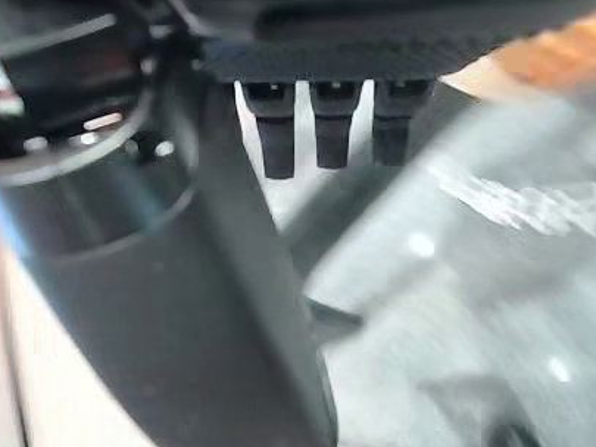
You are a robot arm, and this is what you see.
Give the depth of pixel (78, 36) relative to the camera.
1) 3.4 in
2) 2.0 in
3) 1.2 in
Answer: 2
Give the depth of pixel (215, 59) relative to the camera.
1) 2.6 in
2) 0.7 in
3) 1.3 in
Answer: 1
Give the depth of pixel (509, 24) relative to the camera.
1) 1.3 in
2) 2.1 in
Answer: 2
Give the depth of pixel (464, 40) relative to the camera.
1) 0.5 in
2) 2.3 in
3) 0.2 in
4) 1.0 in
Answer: 2
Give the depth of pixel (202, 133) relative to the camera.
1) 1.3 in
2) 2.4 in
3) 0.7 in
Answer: 2
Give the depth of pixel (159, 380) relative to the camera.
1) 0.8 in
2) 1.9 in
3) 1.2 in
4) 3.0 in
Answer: 4
